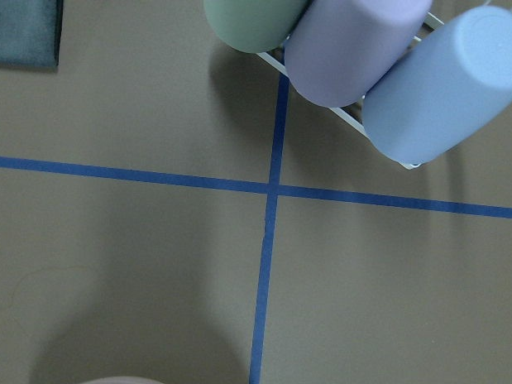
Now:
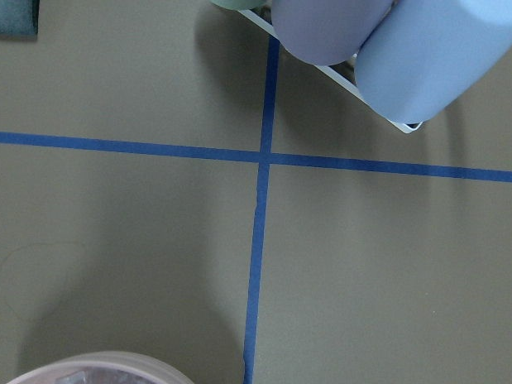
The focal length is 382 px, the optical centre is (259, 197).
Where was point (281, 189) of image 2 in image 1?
[288, 219]
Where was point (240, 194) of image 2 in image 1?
[248, 224]
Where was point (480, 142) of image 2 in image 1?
[479, 179]
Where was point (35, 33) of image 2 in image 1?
[55, 65]
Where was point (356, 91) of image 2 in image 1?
[363, 130]
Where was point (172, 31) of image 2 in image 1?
[187, 67]
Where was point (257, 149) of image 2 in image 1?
[266, 181]
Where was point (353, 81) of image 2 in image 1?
[360, 121]
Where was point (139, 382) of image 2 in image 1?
out of view
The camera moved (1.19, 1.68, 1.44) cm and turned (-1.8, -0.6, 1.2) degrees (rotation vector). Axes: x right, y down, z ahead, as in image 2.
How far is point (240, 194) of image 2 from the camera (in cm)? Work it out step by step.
In image 1: (248, 224)
Lens distortion: small
Corrected for the turn = (248, 224) rotated by (1.8, 0.6, -1.2) degrees = (252, 212)
Parallax in y = 212 - 194 = 18 px
Pixels from centre = 212 - 197 = 15 px
Depth = (focal length × move down - pixels from centre × move ahead) / parallax = (382 × 1.68 - 15 × 1.44) / 18 = (641.76 - 21.6) / 18 = 620.16 / 18 = 34.5 cm
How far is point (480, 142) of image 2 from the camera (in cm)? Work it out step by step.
In image 1: (479, 179)
Lens distortion: small
Corrected for the turn = (479, 179) rotated by (1.8, 0.6, -1.2) degrees = (484, 162)
Parallax in y = 162 - 142 = 20 px
Pixels from centre = 162 - 197 = -35 px
Depth = (focal length × move down - pixels from centre × move ahead) / parallax = (382 × 1.68 - (-35) × 1.44) / 20 = (641.76 - (-50.4)) / 20 = 692.16 / 20 = 34.6 cm
